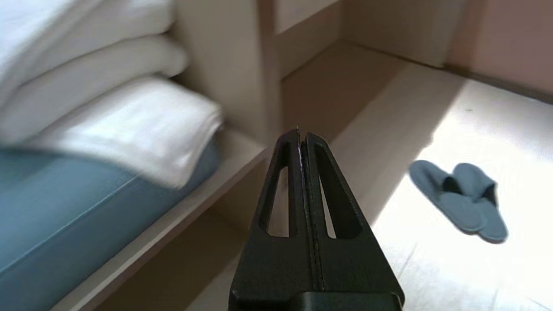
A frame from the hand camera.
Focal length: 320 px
**Question:** Is the surface at <195, 249> more in the foreground than the surface at <551, 11>?
**Answer:** yes

**Question:** Estimate the distance from the camera to the surface at <505, 27>.
**Answer:** About 1224 mm from the camera.

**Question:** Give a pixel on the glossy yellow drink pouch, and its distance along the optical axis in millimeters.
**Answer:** I can't tell, because I don't see any glossy yellow drink pouch.

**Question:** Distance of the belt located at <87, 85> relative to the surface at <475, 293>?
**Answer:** I can't find the belt in this picture.

**Question:** Find the pale floor. Give the pixel, then the depth in millimeters.
**Answer:** <496, 122>, 1190 mm

